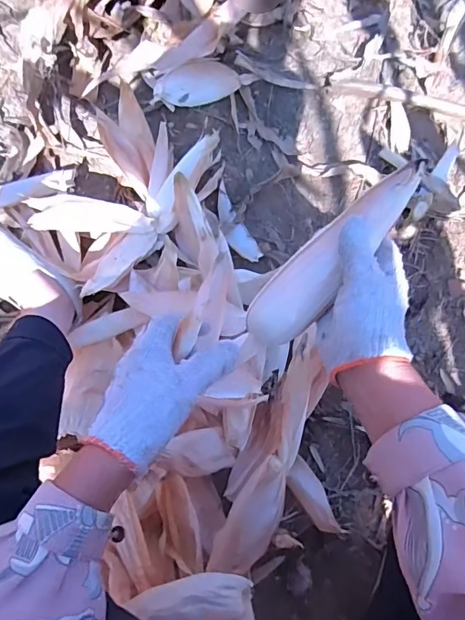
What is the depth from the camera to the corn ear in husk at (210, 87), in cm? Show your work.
Edge pixels: (150, 102), (254, 76)
True size across the line of sight ≈ 21.4 cm
Apparent size = sqrt((254 - 150)^2 + (102 - 76)^2) = 107 px
Focal length ≈ 460 px
Depth = focal length * true size / apparent size = 460 * 21.4 / 107 = 92.0 cm
